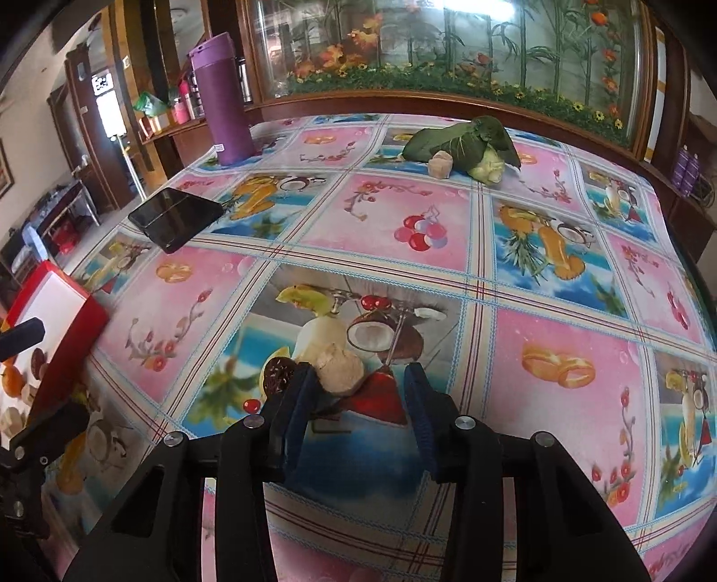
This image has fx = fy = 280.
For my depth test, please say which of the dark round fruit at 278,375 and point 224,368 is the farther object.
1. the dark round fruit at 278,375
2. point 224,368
2
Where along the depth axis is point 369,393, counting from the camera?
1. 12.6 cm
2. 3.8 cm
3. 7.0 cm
1
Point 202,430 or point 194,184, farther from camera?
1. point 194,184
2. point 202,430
1
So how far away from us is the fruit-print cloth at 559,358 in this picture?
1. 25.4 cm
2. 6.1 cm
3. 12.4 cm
3
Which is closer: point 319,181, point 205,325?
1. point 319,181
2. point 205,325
2
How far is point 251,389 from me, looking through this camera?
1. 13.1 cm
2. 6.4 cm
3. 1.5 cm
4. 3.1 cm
1
